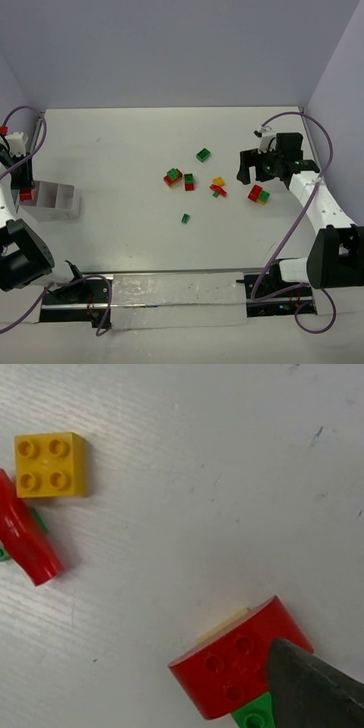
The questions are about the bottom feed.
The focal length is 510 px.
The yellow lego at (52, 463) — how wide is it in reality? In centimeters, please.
Roughly 3.6 centimeters
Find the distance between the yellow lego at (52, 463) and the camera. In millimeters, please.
Roughly 253 millimeters
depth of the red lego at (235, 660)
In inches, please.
Roughly 9.0 inches
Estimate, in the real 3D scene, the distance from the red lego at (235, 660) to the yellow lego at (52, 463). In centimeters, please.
Roughly 13.1 centimeters
